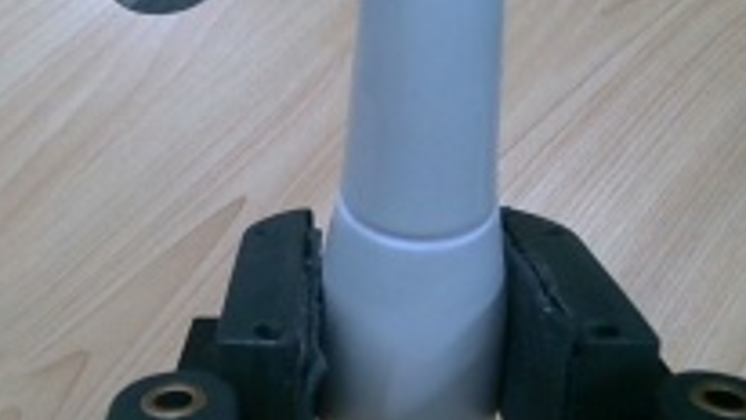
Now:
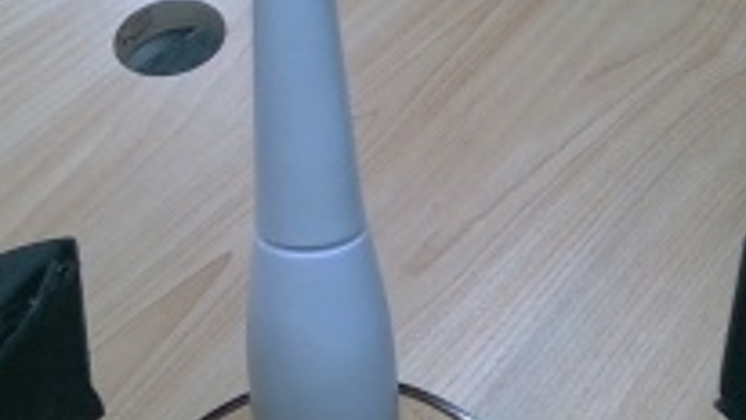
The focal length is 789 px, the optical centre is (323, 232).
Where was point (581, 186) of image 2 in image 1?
[602, 123]
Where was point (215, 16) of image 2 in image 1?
out of view
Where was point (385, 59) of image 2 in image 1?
out of view
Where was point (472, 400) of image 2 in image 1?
hidden
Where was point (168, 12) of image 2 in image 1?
out of view
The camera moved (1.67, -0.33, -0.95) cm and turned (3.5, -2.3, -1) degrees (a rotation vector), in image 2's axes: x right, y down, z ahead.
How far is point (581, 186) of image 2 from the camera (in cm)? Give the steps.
Match in image 1: (602, 123)
Lens distortion: small
With the camera's turn undone = (602, 123) rotated by (-3.5, 2.3, 1) degrees = (638, 176)
Shift in x = 638 - 581 = 57 px
Pixels from centre = 638 - 323 = 315 px
Depth = (focal length · move right - pixels from centre · move ahead) / shift = (789 · 1.67 - 315 · (-0.95)) / 57 = (1317.63 - (-299.25)) / 57 = 1616.88 / 57 = 28.4 cm
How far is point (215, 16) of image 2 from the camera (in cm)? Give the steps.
Match in image 1: out of view, so can't triangulate
Depth by eye ≈ 35.5 cm
